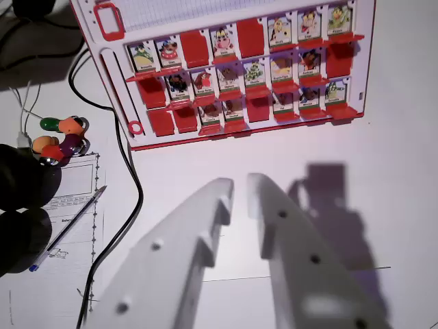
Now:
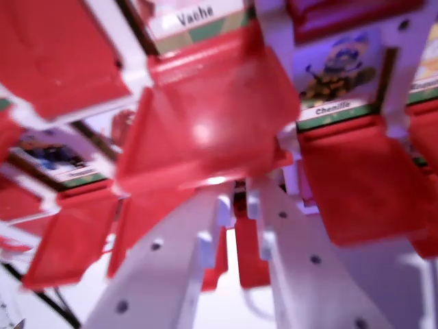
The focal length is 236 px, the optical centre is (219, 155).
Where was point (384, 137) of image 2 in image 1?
[265, 87]
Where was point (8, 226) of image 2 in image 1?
[146, 111]
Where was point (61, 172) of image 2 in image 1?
[174, 93]
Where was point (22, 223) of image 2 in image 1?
[152, 110]
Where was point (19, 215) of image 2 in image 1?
[154, 105]
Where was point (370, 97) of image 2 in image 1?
[263, 79]
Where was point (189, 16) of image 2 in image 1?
[223, 52]
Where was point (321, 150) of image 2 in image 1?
[250, 89]
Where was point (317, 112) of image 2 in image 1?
[251, 82]
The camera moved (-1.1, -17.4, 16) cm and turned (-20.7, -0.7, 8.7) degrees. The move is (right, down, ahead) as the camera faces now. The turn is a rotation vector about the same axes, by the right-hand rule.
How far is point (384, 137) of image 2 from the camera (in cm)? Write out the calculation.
Same point in image 1: (265, 87)
Lens distortion: small
Without the rotation = (265, 87) rotated by (20.7, 0.7, -8.7) degrees = (257, -30)
Parallax in y = -30 - 137 = -167 px
Pixels from centre = -30 - 155 = -185 px
Depth = (focal length · move down - pixels from centre · move ahead) / parallax = (236 · (-17.4) - (-185) · 16) / (-167) = (-4106.4 - (-2960)) / (-167) = -1146.4 / (-167) = 6.9 cm
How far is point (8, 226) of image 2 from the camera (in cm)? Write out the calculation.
Same point in image 1: (146, 111)
Lens distortion: small
Without the rotation = (146, 111) rotated by (20.7, 0.7, -8.7) degrees = (126, 27)
Parallax in y = 27 - 226 = -199 px
Pixels from centre = 27 - 155 = -128 px
Depth = (focal length · move down - pixels from centre · move ahead) / parallax = (236 · (-17.4) - (-128) · 16) / (-199) = (-4106.4 - (-2048)) / (-199) = -2058.4 / (-199) = 10.3 cm
